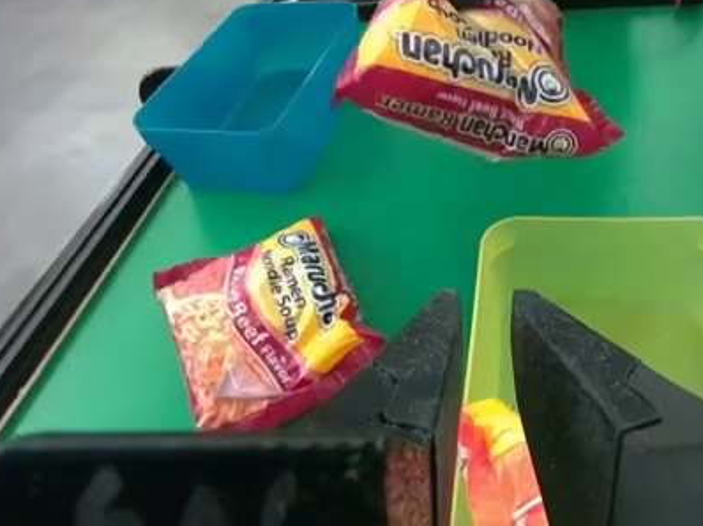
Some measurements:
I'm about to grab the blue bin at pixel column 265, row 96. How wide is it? I'd put it at 0.205 meters.
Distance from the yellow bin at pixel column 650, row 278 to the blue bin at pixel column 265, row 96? ~0.386 meters
